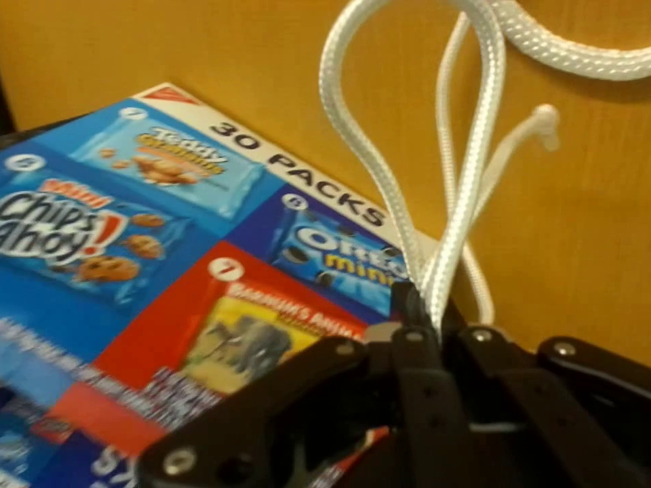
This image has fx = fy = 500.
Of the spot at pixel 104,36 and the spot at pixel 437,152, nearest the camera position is the spot at pixel 437,152.
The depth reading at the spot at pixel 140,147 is 11.3 inches.
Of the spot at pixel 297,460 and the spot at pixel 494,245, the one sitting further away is the spot at pixel 494,245.
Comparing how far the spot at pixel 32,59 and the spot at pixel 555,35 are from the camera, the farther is the spot at pixel 32,59.
